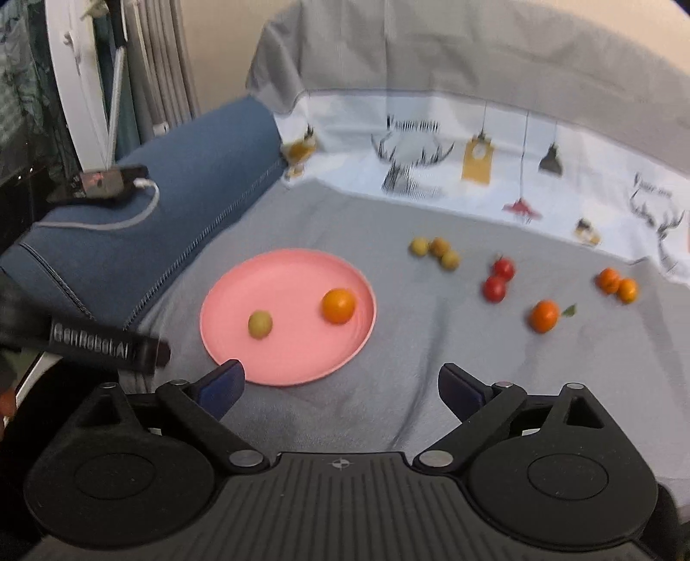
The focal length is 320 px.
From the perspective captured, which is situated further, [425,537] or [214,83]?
[214,83]

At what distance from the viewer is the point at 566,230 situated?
0.49 metres

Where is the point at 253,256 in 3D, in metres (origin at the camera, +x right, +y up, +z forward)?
(-0.125, 0.046, 0.444)

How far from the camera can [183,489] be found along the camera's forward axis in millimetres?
44

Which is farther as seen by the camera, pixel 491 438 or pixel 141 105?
pixel 141 105

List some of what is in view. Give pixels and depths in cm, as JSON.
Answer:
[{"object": "orange", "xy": [338, 305], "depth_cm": 34.8}, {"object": "pink plate", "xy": [284, 358], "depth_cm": 33.2}, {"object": "green-yellow fruit", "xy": [260, 325], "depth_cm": 34.6}, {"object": "blue cushion", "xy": [172, 207], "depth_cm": 37.9}]

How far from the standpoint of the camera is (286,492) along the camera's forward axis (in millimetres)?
48

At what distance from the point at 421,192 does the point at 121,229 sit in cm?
50.1

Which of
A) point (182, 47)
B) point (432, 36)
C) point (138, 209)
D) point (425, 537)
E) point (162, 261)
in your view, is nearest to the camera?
point (425, 537)

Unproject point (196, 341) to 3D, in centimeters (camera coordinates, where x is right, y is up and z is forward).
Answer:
(-16.8, -6.1, 34.3)

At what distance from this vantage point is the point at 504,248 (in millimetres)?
462

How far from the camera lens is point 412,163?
63.0cm

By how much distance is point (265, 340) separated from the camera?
1.143 feet

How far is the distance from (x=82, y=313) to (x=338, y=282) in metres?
0.31

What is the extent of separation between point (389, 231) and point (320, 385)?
284 millimetres

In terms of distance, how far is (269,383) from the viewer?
0.30 metres

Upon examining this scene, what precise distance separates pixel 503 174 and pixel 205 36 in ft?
3.27

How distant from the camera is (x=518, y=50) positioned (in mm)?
453
